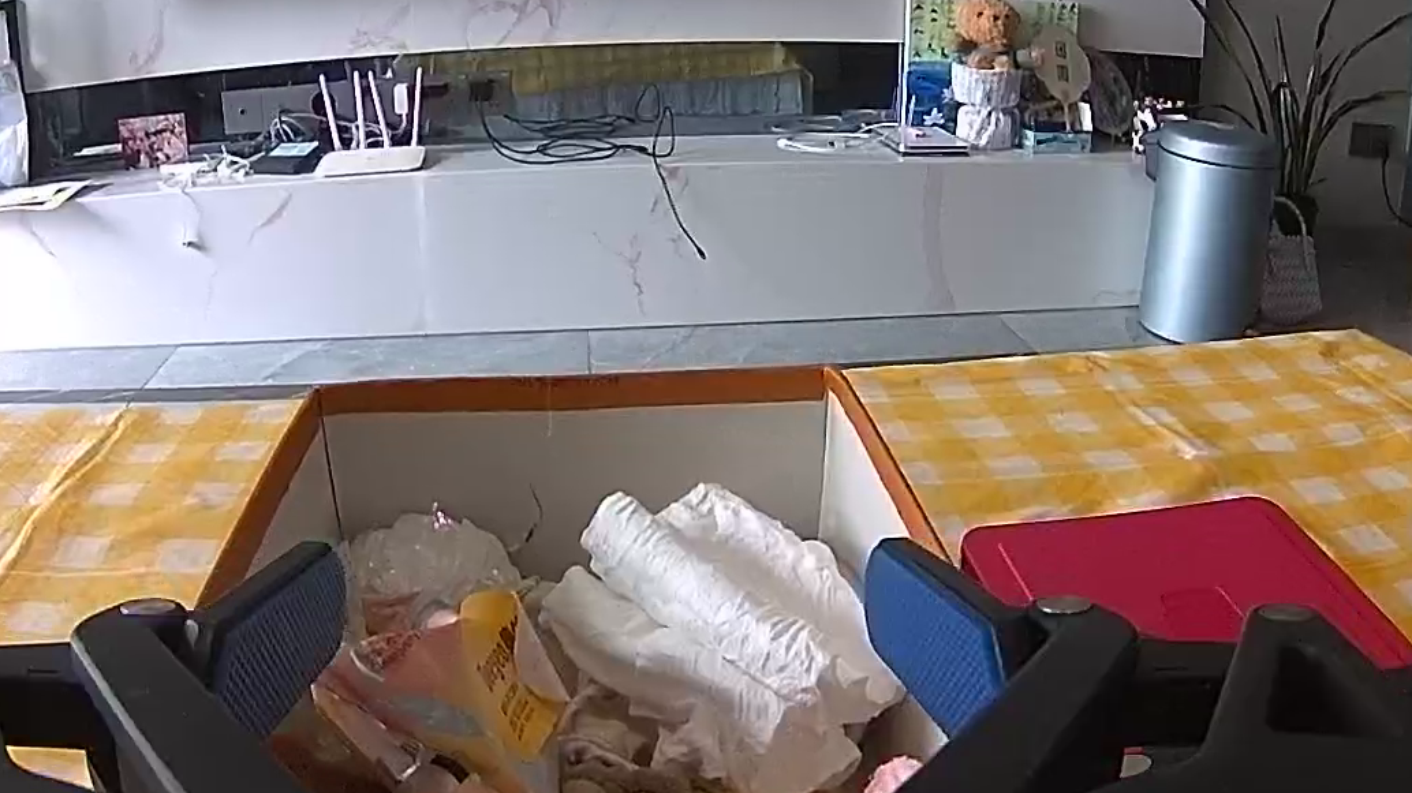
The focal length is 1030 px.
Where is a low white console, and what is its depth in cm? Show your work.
Location: (473, 243)
Edge pixels: (434, 151), (441, 332)
Apparent size = √((441 - 434)² + (332 - 151)²) = 181 px
Actual size ≈ 31.6 cm
Depth = focal length · actual size / apparent size = 1030 · 31.6 / 181 = 179.8 cm
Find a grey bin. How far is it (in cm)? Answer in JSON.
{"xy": [1216, 168], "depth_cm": 152.2}
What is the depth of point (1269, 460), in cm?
50.6
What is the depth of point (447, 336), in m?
1.78
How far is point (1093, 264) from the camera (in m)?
1.80
